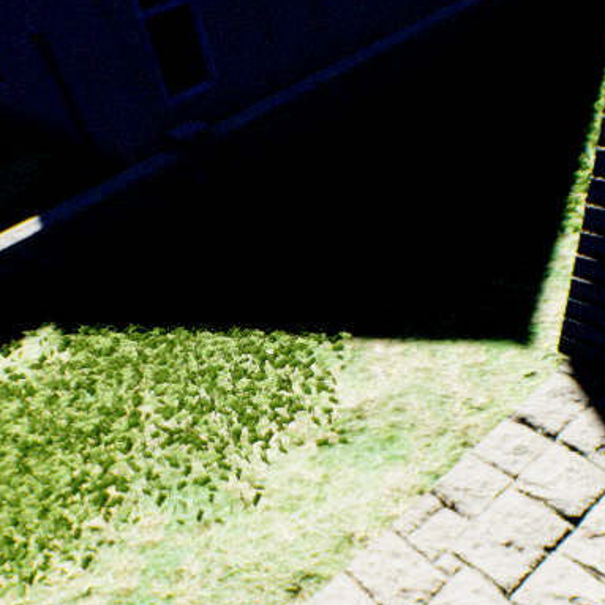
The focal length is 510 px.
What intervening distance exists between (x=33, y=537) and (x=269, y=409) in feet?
6.35

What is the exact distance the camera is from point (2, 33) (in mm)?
10376

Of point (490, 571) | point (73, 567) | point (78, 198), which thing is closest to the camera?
point (490, 571)

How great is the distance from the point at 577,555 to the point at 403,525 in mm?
865

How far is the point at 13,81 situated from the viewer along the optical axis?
464 inches

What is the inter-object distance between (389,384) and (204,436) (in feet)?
4.78

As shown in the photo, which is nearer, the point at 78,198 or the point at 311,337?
the point at 311,337

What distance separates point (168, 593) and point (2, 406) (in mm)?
2613

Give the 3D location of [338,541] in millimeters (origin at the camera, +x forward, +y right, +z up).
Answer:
(2945, 206, -1435)

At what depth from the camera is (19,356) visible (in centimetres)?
498

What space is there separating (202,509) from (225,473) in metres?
0.30

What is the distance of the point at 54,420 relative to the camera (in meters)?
4.08

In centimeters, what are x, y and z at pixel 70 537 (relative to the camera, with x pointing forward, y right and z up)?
(317, -160, -163)

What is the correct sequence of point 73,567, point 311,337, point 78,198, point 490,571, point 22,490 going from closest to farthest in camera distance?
point 490,571 → point 73,567 → point 22,490 → point 311,337 → point 78,198

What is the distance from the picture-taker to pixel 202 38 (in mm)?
8337

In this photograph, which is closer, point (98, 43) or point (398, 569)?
point (398, 569)

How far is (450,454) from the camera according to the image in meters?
3.31

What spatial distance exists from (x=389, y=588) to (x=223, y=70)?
27.2 ft

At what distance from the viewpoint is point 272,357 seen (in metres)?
4.27

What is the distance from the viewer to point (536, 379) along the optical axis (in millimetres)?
3687

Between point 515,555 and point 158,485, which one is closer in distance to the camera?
point 515,555

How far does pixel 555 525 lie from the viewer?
286cm

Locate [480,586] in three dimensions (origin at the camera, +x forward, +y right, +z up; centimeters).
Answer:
(265, 92, -150)
